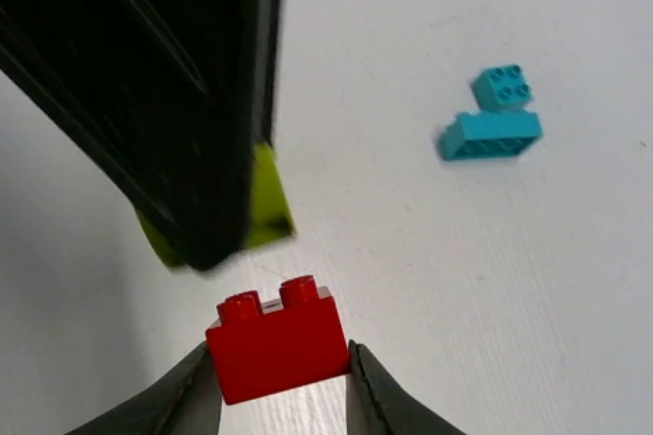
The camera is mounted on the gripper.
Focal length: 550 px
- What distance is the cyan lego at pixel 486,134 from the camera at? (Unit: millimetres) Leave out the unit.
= 376
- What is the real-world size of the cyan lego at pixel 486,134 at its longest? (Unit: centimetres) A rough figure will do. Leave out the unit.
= 7
